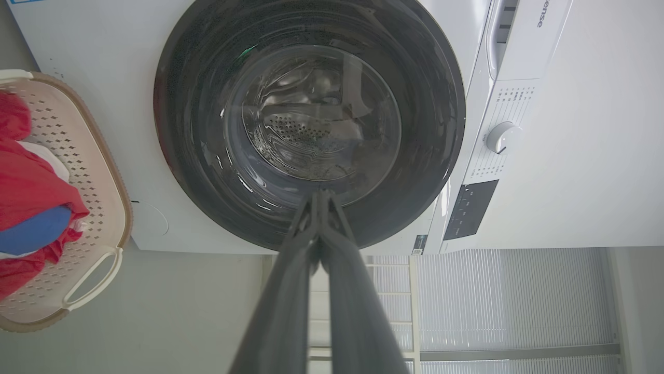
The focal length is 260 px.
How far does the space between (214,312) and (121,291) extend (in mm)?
560

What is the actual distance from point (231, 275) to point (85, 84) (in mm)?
1073

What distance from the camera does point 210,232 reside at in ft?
1.90

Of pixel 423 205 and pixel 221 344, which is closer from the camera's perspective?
pixel 423 205

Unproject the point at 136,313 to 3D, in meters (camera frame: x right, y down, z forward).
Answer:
(-0.512, 0.354, 0.649)

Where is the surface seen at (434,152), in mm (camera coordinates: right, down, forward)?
(173, -44, 418)

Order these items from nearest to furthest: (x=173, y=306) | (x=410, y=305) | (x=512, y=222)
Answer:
(x=512, y=222)
(x=173, y=306)
(x=410, y=305)

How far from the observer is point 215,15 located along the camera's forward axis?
32.2 cm

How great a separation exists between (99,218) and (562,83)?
857 millimetres

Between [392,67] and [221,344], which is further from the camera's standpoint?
[221,344]

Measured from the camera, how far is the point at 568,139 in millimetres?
492

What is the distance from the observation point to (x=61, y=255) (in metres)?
0.40

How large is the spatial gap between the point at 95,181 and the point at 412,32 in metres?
0.56

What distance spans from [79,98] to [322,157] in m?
0.39

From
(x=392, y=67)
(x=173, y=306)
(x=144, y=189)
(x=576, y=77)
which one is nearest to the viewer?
(x=392, y=67)

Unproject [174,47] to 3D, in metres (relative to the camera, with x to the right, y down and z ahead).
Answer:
(-0.212, -0.181, 0.340)

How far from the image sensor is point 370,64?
0.38 meters

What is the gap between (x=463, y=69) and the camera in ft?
1.27

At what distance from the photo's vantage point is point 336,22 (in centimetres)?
33.4

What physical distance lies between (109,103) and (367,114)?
1.445ft

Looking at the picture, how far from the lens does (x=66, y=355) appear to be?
0.46m

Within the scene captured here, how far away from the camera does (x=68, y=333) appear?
0.47m
